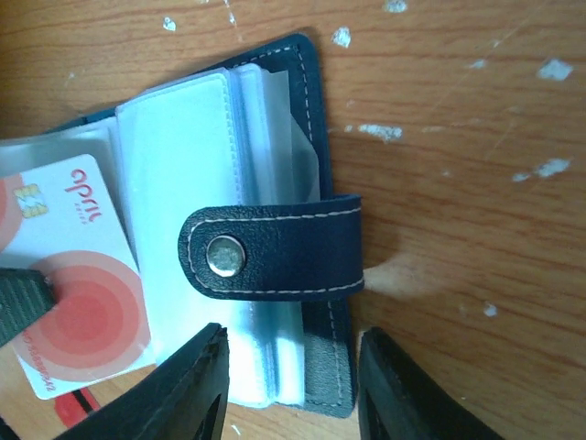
Determine whether the point at (242, 136) or the point at (58, 308) is closer to the camera.
The point at (242, 136)
Depth of the point at (314, 293) from the viewer?
8.1 centimetres
Find the depth of the point at (457, 40).
7.3 centimetres
Range to the point at (334, 87)?
9.0 centimetres
Is the point at (215, 367) less than 20 centimetres away from where the picture was taken?
Yes
